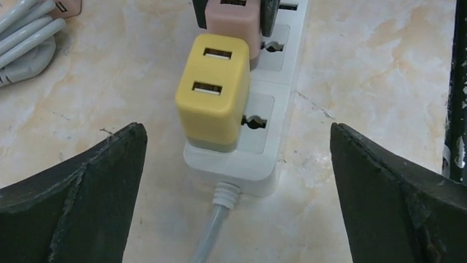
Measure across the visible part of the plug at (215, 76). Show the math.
True size ≈ 5.3 cm
Edge pixels: (200, 146), (225, 36)
Size in the image = sqrt((225 - 200)^2 + (146 - 36)^2) = 113 px
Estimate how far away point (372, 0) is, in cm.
25.5
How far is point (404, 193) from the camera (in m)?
0.084
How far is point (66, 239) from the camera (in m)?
0.081
